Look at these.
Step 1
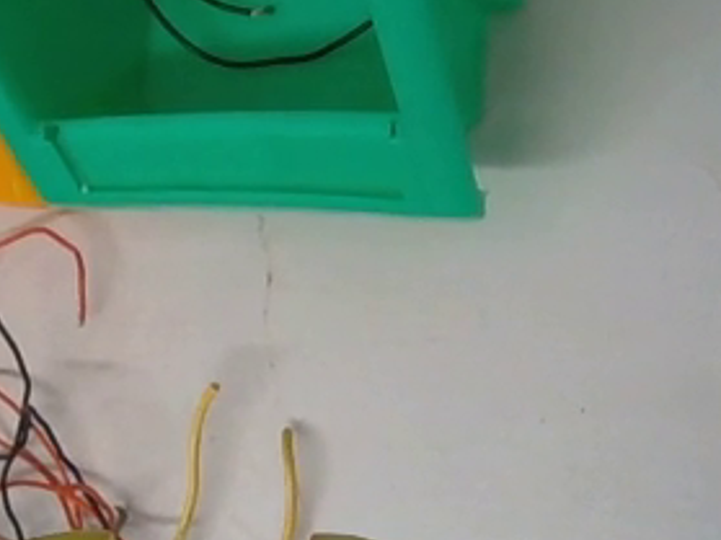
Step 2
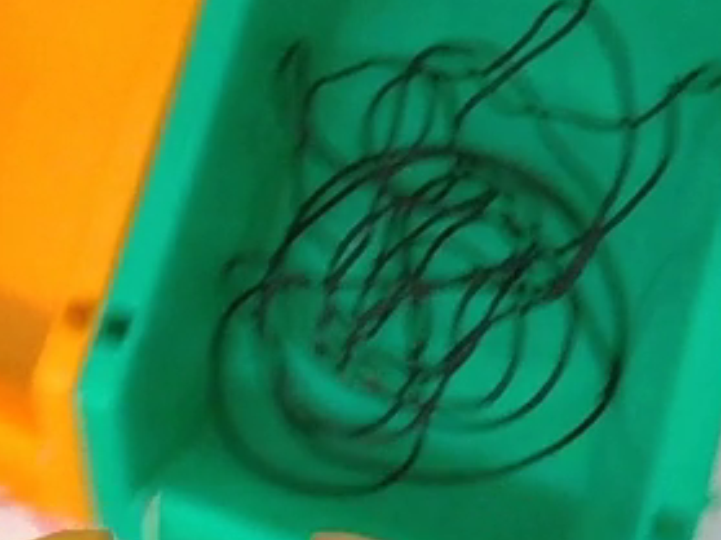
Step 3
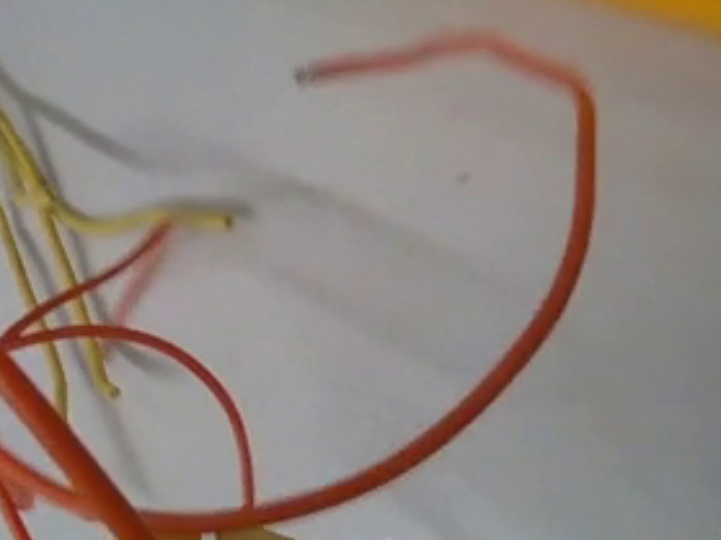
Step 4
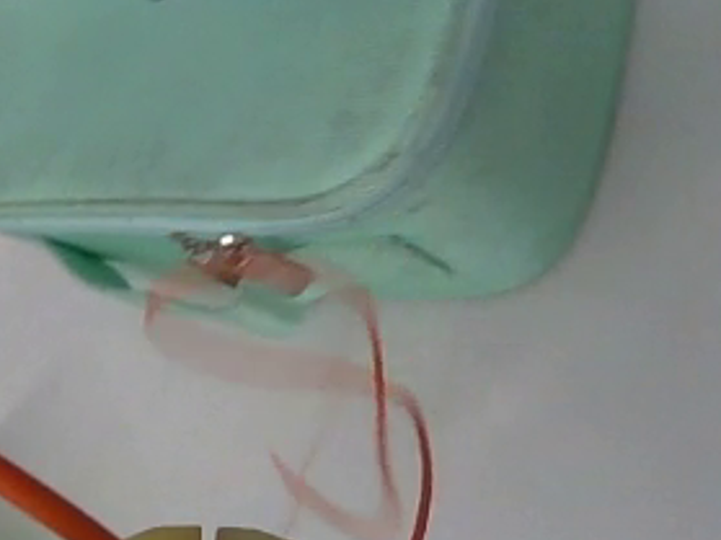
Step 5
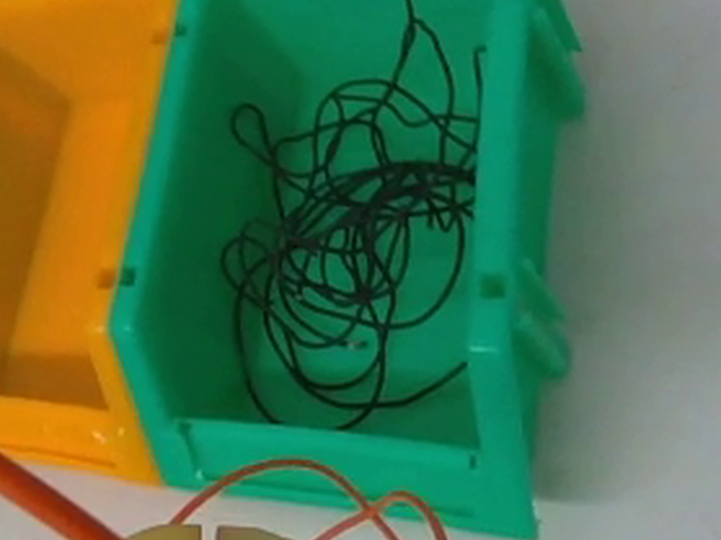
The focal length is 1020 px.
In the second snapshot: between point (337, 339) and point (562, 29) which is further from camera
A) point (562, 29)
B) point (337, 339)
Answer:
B
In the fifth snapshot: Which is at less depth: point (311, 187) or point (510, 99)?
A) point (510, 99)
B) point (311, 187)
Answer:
A
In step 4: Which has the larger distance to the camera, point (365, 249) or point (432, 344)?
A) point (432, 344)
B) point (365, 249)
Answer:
A
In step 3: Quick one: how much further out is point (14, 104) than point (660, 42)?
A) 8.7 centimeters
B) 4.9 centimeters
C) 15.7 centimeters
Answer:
A
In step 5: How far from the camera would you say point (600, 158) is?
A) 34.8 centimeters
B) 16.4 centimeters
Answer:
A
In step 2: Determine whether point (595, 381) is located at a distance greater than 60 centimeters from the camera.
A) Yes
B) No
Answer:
B
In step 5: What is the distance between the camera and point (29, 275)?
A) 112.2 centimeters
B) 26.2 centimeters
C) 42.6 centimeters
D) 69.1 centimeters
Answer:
C
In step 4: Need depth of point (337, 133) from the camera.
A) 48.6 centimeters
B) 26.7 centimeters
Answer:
B
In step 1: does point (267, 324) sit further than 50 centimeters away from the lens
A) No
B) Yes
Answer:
A
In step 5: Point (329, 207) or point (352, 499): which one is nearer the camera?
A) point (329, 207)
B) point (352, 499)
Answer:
B
